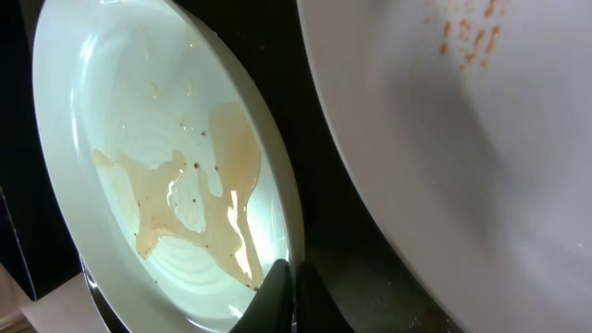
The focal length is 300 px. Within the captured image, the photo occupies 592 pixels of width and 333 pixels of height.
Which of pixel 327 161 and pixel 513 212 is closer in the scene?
pixel 513 212

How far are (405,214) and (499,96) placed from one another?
3.6 cm

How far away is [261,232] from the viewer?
114 mm

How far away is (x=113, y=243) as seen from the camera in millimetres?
188

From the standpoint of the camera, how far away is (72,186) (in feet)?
0.607

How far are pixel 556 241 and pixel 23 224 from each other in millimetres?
306

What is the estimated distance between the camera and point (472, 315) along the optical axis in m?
0.076

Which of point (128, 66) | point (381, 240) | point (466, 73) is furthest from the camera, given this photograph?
point (128, 66)

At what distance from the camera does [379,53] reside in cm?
7.5

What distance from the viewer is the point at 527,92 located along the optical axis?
64 mm

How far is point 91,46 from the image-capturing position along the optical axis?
0.482ft

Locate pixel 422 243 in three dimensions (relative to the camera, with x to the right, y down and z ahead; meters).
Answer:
(0.035, 0.021, 0.080)

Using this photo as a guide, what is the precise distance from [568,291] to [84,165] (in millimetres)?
228

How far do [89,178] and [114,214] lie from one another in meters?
0.027

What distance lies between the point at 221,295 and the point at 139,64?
115 millimetres

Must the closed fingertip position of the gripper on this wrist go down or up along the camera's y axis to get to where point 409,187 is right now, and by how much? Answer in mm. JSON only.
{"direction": "up", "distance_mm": 29}

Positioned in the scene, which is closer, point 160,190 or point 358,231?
point 358,231

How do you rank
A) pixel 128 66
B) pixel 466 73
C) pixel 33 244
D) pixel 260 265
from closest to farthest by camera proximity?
pixel 466 73
pixel 260 265
pixel 128 66
pixel 33 244

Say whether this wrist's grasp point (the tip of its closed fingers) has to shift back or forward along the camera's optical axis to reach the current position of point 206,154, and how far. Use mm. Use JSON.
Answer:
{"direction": "forward", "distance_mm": 28}

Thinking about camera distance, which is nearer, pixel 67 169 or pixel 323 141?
pixel 323 141

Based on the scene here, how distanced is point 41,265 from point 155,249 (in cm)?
13.7

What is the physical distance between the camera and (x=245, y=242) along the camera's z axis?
12.1cm

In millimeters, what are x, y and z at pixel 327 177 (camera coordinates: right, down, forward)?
(12, 4, 101)

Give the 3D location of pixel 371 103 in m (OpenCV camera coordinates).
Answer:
(0.021, -0.016, 0.079)

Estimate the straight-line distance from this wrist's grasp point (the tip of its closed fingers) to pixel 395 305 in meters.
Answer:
0.036

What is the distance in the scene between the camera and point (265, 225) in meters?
0.112

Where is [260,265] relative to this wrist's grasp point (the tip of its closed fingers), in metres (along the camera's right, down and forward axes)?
(-0.013, 0.005, 0.024)
